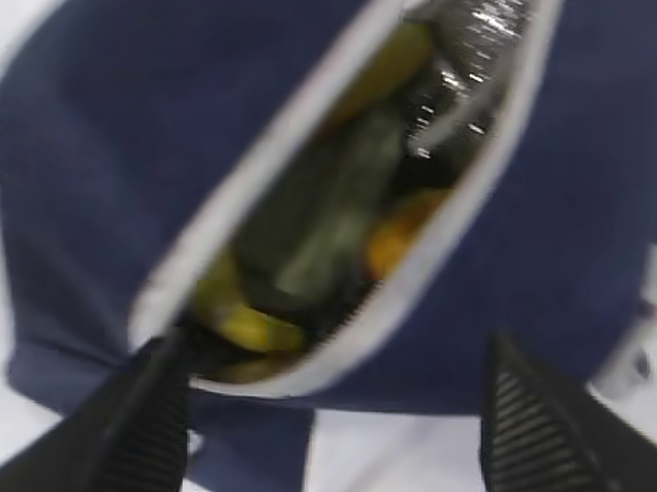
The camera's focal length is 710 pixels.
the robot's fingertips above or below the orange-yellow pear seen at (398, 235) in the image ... Below
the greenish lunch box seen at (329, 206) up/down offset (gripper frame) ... 1.9 inches down
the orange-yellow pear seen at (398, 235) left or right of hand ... Right
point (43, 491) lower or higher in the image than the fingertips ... Lower
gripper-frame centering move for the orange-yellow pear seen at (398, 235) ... 1.3 inches right, then 2.5 inches down
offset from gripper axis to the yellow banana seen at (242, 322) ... 1.1 inches left, then 2.1 inches down
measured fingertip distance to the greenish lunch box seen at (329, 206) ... 7.7 inches
